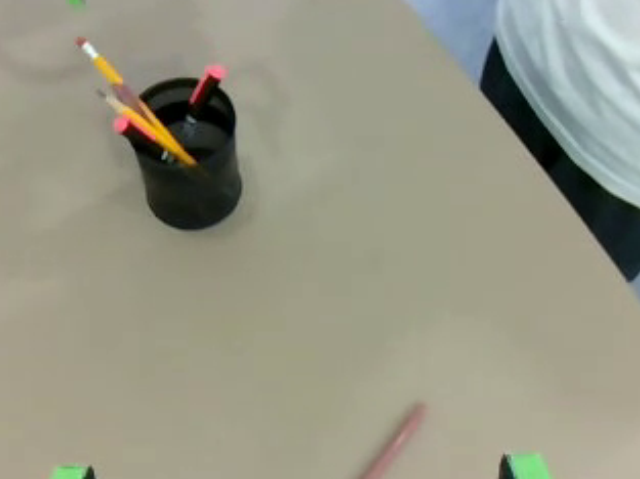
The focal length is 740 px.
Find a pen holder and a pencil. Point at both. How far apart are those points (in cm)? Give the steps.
Pen holder: pixel (189, 197), depth: about 56.8 cm
Pencil: pixel (412, 422), depth: about 54.0 cm
Difference across the image: about 23.9 cm
Depth difference = 56.8 - 54.0 = 2.8 cm
Distance = sqrt(difference across the image^2 + depth difference^2) = sqrt(23.9^2 + 2.8^2) = 24.1 cm
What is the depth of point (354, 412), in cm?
54.7
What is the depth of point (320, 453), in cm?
53.4
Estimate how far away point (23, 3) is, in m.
0.72
